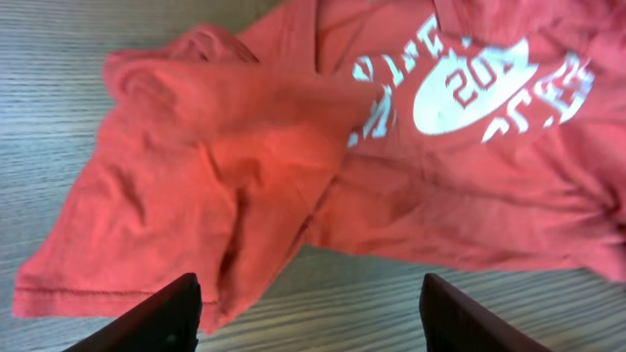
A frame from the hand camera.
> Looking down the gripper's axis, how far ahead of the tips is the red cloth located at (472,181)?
Approx. 16.6 centimeters.
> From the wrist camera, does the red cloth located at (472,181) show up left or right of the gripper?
Right.
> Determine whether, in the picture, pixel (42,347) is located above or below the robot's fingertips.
Below.
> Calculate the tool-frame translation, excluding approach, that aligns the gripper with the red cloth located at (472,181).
Right: 13.4 centimeters, down: 4.8 centimeters.
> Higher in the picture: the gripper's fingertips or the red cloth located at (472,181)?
The red cloth located at (472,181).
